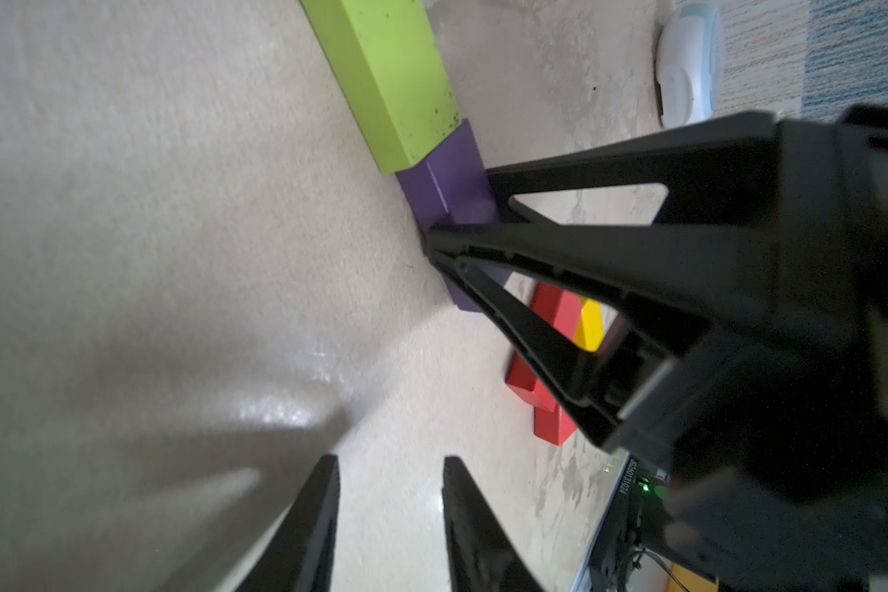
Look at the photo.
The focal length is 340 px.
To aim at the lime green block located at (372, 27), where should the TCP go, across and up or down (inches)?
That's 0.3 inches left and 4.1 inches up.
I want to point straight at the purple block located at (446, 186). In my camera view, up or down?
Move the hand up.
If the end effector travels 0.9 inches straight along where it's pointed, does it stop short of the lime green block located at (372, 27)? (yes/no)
Yes.
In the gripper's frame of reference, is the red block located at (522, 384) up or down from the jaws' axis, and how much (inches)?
It's 1.1 inches down in the gripper's frame.
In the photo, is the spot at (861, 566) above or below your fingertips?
The spot at (861, 566) appears below the fingertips in the photo.
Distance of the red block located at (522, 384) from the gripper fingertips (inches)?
3.7 inches from the fingertips.
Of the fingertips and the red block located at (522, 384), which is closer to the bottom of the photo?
The fingertips are closer to the bottom edge than the red block located at (522, 384).
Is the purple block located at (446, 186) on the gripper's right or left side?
Right!
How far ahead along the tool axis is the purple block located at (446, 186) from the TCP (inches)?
Approx. 1.9 inches.
